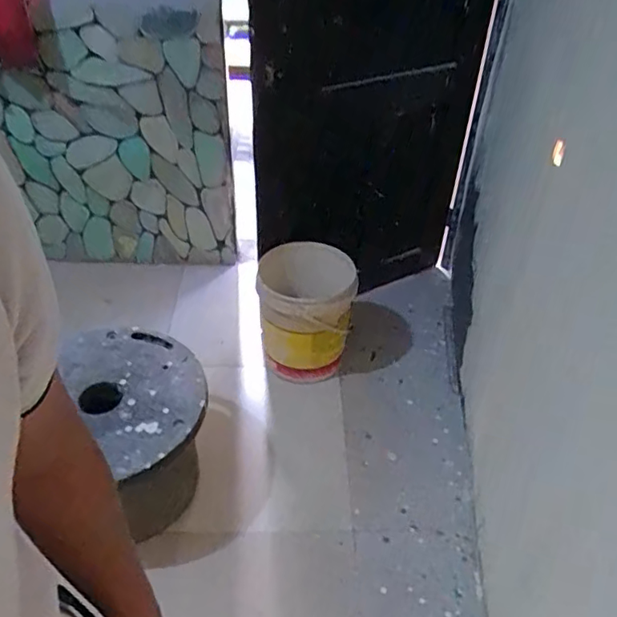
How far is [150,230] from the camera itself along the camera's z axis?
7.260 feet

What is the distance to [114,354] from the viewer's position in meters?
1.47

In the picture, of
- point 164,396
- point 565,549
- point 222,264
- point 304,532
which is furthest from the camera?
point 222,264

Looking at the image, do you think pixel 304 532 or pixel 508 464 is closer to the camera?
pixel 304 532

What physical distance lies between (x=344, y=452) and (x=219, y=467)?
14.74 inches

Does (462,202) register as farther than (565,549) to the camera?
Yes

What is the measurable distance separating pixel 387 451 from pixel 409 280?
0.88 metres

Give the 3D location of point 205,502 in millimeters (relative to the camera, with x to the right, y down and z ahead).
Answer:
(-271, 509, 1512)

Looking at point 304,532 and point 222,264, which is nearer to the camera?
point 304,532

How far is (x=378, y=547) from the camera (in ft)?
4.88

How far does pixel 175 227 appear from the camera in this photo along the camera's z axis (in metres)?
2.18

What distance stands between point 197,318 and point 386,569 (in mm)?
1170

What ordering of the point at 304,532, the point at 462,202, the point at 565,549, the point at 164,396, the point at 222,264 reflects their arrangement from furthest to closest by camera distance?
the point at 222,264, the point at 462,202, the point at 565,549, the point at 304,532, the point at 164,396

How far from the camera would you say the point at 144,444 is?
1.27 m

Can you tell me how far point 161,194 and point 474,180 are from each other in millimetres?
1107

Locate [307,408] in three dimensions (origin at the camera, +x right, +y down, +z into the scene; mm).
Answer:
(-4, 317, 1824)

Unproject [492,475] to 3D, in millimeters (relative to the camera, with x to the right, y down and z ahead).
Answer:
(593, 539, 1853)

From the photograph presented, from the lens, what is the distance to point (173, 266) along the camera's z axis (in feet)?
7.47

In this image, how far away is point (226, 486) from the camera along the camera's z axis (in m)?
1.57

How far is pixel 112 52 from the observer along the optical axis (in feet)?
5.74

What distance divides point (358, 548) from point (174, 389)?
627mm

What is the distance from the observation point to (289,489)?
5.281 feet

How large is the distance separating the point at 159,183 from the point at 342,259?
793mm
